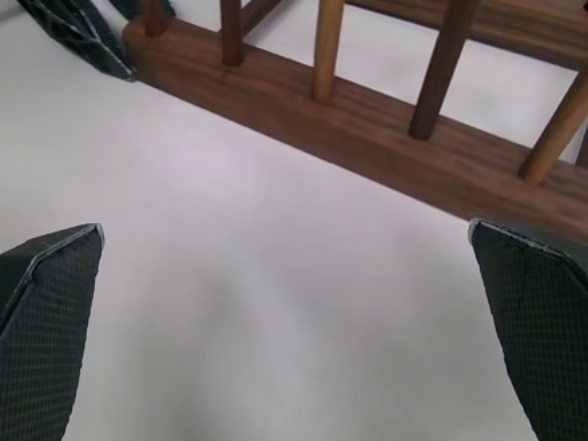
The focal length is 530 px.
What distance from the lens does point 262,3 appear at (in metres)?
0.237

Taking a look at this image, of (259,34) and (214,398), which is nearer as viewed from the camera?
(214,398)

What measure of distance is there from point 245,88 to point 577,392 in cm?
15.0

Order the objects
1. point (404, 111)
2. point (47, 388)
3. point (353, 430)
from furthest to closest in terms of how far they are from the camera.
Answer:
point (404, 111) → point (353, 430) → point (47, 388)

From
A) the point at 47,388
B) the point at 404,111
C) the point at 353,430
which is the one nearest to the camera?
the point at 47,388

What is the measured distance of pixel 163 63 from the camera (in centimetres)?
20.6

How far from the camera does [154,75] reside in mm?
213

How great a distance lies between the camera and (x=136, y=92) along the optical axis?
0.216m

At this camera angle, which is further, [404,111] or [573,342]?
[404,111]

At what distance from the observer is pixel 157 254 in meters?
0.166

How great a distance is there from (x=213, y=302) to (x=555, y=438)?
0.099m

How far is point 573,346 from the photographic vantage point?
0.076 m

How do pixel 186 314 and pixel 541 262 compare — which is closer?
pixel 541 262

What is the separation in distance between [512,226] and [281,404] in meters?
0.078

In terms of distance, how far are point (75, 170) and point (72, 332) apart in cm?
11.8

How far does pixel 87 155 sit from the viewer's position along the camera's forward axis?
0.192m

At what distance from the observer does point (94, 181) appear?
0.604ft

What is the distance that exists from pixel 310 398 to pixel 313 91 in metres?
0.104

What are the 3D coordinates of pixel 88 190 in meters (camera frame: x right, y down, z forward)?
(-0.073, -0.011, 0.181)

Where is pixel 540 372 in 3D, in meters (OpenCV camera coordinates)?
(0.037, 0.023, 0.084)

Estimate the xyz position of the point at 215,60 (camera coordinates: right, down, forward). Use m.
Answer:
(-0.031, -0.062, 0.202)

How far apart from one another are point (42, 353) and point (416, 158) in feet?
0.446

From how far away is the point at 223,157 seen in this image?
0.196m
